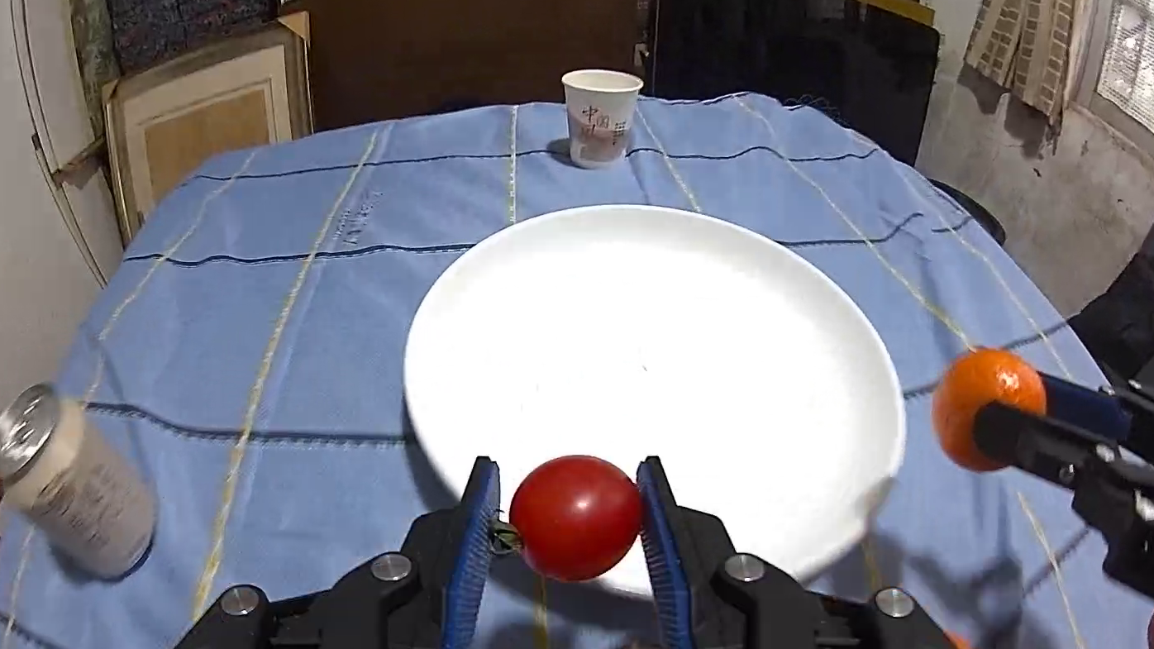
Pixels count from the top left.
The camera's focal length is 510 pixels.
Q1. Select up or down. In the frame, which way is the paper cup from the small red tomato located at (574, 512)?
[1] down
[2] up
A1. 2

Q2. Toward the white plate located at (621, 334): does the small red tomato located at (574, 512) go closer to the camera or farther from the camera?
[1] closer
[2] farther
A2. 2

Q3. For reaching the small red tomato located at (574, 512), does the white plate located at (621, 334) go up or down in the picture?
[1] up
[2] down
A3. 2

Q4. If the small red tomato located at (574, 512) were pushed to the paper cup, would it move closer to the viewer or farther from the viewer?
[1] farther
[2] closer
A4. 1

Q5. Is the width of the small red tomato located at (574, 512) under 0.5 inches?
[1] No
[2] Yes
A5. 1

